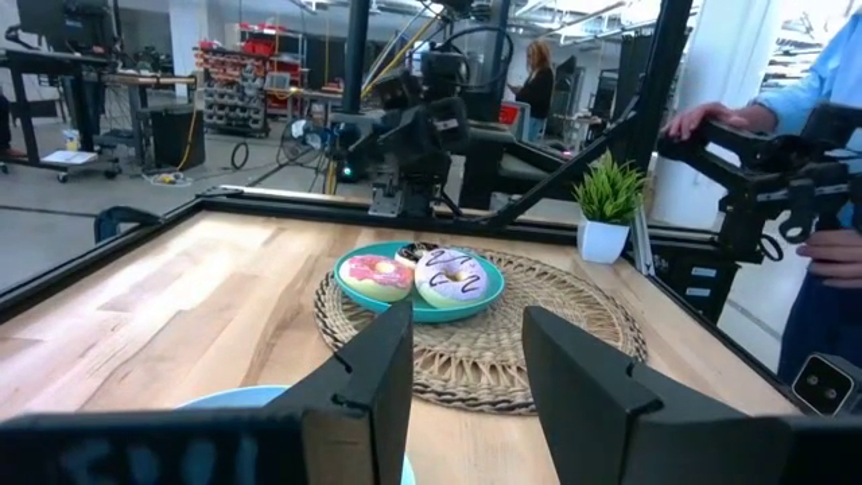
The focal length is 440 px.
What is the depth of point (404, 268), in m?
0.462
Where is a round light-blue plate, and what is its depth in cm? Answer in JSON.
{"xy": [426, 314], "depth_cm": 39.3}
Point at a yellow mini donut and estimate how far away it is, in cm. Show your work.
Location: (372, 274)
Edge pixels: (342, 265), (410, 288)
Span in pixels = sqrt((410 - 342)^2 + (288 - 265)^2) = 72 px
Actual span ≈ 7.6 cm
Distance = focal length * actual span / span in pixels = 440 * 7.6 / 72 = 46.4 cm
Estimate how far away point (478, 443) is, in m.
0.286
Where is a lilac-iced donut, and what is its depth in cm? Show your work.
Location: (450, 271)
Edge pixels: (415, 278), (486, 278)
Span in pixels = 486 - 415 = 71 px
Actual span ≈ 7.4 cm
Distance = focal length * actual span / span in pixels = 440 * 7.4 / 71 = 45.9 cm
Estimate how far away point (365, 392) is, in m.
0.063
